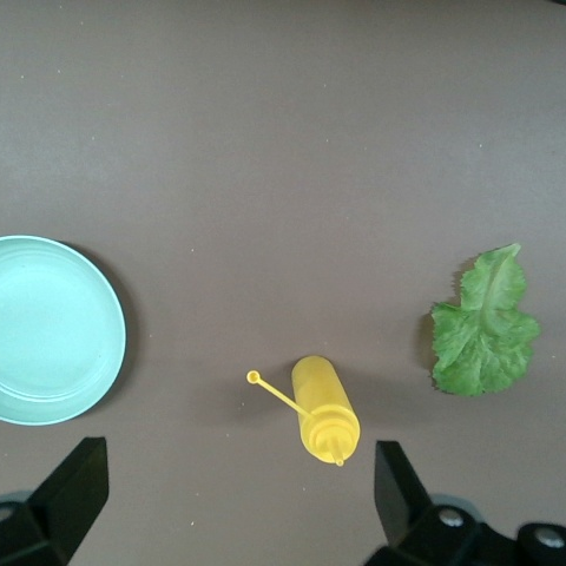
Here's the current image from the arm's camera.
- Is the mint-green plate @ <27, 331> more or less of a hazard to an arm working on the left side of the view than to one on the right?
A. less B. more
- B. more
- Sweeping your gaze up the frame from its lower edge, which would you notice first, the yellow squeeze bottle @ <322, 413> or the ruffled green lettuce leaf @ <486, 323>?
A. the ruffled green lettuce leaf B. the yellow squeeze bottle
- B. the yellow squeeze bottle
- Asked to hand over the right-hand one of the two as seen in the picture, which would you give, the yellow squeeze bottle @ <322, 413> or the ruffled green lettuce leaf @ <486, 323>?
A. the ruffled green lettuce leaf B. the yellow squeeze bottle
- A. the ruffled green lettuce leaf
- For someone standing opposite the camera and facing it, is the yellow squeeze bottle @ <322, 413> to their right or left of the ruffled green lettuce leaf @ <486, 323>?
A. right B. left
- A. right
